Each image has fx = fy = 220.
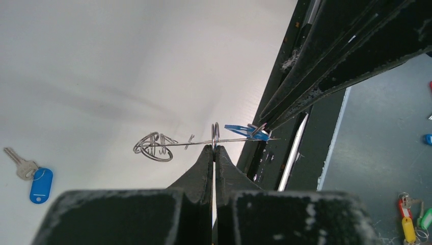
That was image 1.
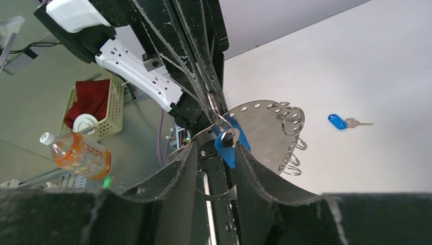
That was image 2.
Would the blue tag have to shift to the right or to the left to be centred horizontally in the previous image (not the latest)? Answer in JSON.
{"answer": "right"}

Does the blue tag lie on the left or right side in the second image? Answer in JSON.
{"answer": "right"}

